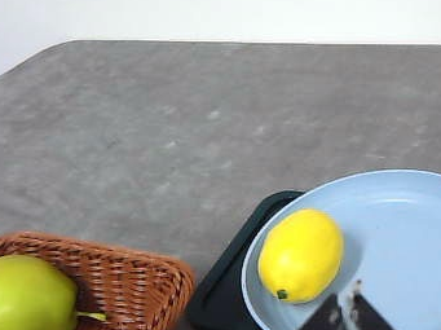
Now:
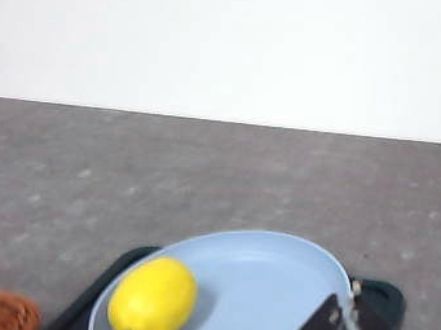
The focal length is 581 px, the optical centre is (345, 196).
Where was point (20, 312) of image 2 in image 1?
[175, 276]
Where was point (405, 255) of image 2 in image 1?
out of view
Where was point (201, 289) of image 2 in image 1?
[346, 239]
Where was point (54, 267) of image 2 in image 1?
[198, 217]
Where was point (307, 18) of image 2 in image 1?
out of view
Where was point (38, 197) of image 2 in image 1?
[173, 143]
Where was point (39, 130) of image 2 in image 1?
[164, 71]
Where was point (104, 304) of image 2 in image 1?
[252, 261]
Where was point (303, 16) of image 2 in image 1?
out of view
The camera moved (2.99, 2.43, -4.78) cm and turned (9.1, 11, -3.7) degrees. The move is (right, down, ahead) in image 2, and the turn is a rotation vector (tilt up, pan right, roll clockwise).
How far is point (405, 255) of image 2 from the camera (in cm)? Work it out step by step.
In image 1: out of view, so can't triangulate
Depth by eye ≈ 56.2 cm
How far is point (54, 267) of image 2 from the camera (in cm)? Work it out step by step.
In image 1: (198, 217)
Lens distortion: small
Corrected for the turn = (198, 217) rotated by (-9.1, -11, 3.7) degrees = (63, 302)
Shift in y = 302 - 267 = 35 px
Pixels from centre = 302 - 196 = 106 px
Depth = (focal length · move down - pixels from centre · move ahead) / shift = (581 · 2.43 - 106 · (-4.78)) / 35 = (1411.83 - (-506.68)) / 35 = 1918.51 / 35 = 54.8 cm
